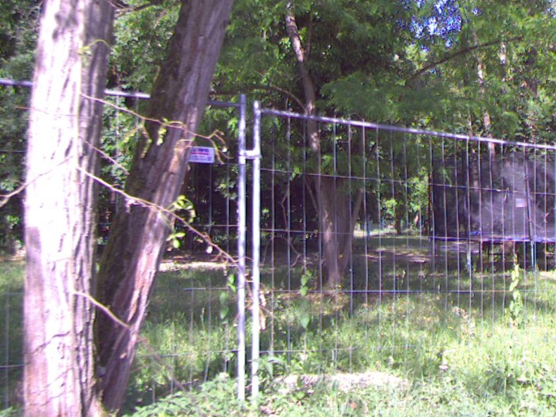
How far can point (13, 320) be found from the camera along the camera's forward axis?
815cm

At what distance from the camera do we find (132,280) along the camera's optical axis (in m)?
3.54

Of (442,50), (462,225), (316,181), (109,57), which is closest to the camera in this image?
(442,50)

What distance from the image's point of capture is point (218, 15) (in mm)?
3759

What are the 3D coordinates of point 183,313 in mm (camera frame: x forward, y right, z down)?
(8581, -1118, 1214)

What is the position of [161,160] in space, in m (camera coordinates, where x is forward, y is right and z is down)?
(3.52, -0.56, -0.22)

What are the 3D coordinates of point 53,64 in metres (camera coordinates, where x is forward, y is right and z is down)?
(2.74, -0.84, -0.52)

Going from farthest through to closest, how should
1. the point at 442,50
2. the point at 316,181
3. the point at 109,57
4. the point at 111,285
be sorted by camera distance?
the point at 109,57
the point at 316,181
the point at 442,50
the point at 111,285

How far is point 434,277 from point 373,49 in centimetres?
443

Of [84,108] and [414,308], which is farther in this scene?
[414,308]

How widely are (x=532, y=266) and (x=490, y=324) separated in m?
7.85

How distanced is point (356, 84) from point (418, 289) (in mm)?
3658

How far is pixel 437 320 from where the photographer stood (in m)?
7.79

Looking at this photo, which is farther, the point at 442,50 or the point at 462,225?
the point at 462,225

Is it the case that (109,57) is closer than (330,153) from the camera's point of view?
No

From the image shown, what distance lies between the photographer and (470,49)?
382 inches

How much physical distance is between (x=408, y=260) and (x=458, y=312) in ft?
30.6

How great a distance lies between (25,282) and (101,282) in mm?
534

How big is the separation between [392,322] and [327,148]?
119 inches

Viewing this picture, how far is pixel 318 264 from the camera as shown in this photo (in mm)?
11635

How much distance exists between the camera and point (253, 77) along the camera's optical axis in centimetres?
1044

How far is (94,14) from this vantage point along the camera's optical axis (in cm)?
279

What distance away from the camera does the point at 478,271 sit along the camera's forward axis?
45.3ft
